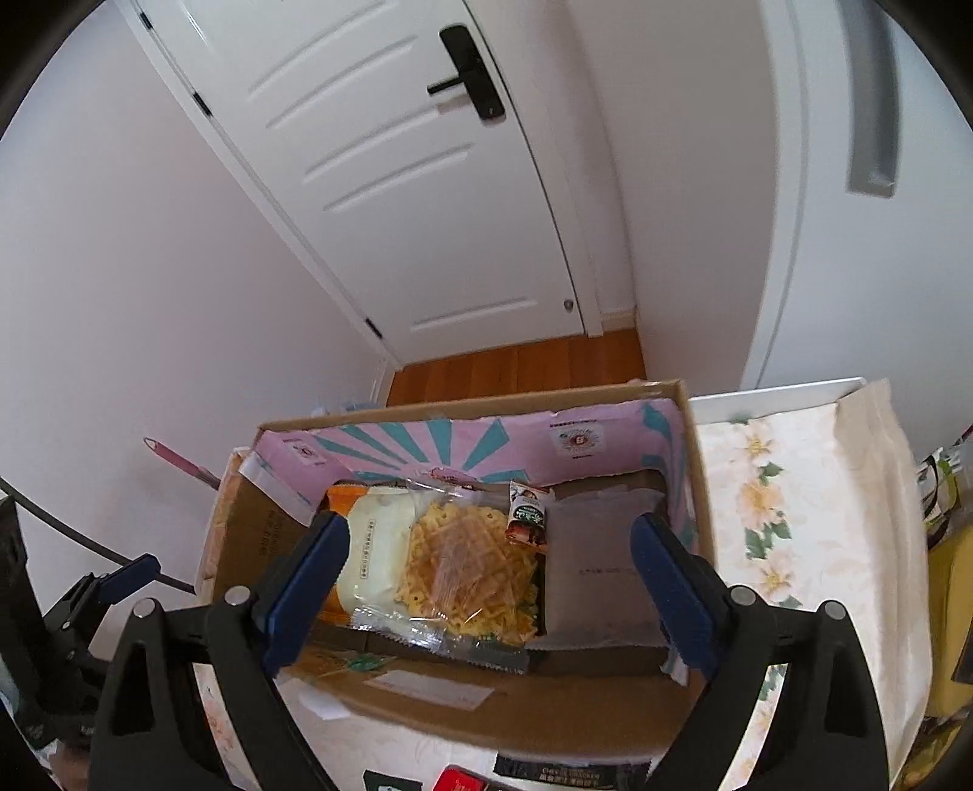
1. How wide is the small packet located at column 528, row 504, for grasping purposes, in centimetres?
2.4 cm.
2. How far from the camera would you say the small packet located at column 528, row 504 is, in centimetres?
23.5 cm.
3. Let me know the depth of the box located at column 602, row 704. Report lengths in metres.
0.130 m.
